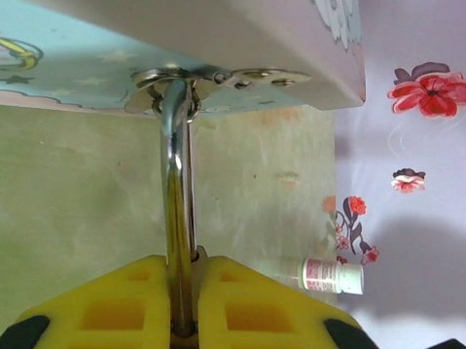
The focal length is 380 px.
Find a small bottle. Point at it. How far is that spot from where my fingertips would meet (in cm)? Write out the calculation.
Where the fingertips would meet: pixel (184, 254), depth ≈ 9.5 cm
Small bottle: pixel (310, 273), depth ≈ 36.3 cm
Ahead = object depth - fingertip depth = 36.3 - 9.5 = 26.8 cm
Right of the fingertips ≈ 12.4 cm
Down from the fingertips ≈ 10.3 cm
Distance = sqrt(ahead^2 + right^2 + down^2) = sqrt(26.8^2 + 12.4^2 + 10.3^2) = 31.3 cm
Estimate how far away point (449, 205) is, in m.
0.55
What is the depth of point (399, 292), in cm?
56.0
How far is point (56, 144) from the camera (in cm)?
11.5
